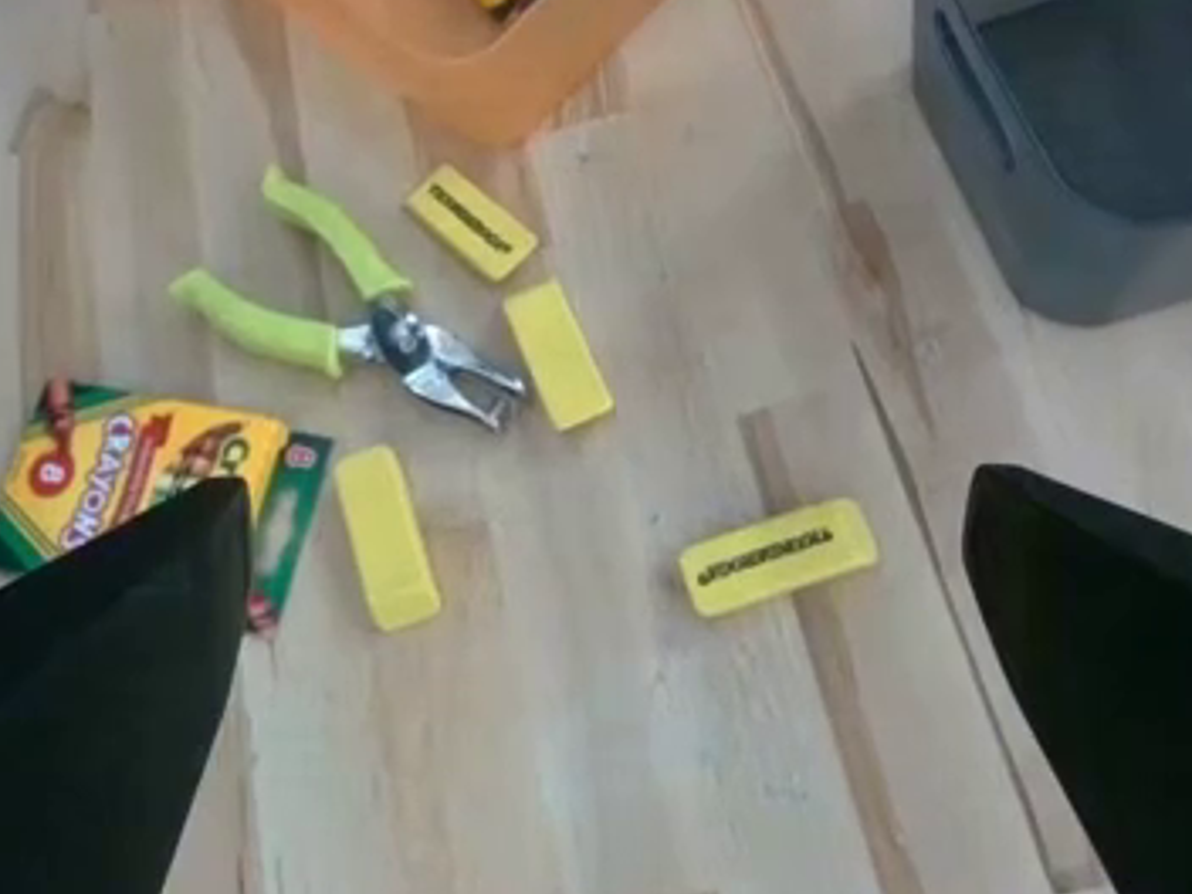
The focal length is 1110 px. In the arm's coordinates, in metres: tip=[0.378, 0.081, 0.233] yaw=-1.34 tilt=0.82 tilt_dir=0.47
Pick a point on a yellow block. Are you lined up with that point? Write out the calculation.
Yellow block: pixel (811, 543)
Going straight down, the gripper lands at: (770, 748)
Gap right in the image: about 0.018 m
Gap up in the image: about 0.057 m
Image right, in the arm's axes = (cos(yaw), sin(yaw)) = (cos(-1.34), sin(-1.34)) = (0.229, -0.973)
Image up, in the arm's axes = (-sin(yaw), cos(yaw)) = (0.973, 0.229)
Move = gap right * image right + gap up * image up = 0.018 * (0.229, -0.973) + 0.057 * (0.973, 0.229) = (0.060, -0.004) m
Goal = tip + move = (0.378, 0.081) + (0.060, -0.004) = (0.438, 0.077) m
Distance to move = sqrt(0.060^2 + (-0.004)^2) = 0.060 m
Lined up (within 0.02 m)? 0.060 >= 0.02, so no
